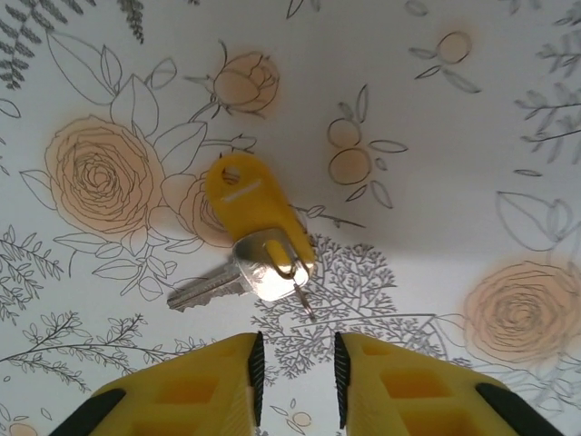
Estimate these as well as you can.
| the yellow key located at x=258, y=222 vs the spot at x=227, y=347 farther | yellow key located at x=258, y=222 |
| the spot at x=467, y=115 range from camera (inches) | 4.0 |
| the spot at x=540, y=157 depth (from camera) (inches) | 4.0 |
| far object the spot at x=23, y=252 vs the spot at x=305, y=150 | spot at x=23, y=252 |
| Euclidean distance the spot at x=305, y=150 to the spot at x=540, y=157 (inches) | 2.7 |
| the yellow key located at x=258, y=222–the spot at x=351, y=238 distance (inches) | 1.2 |
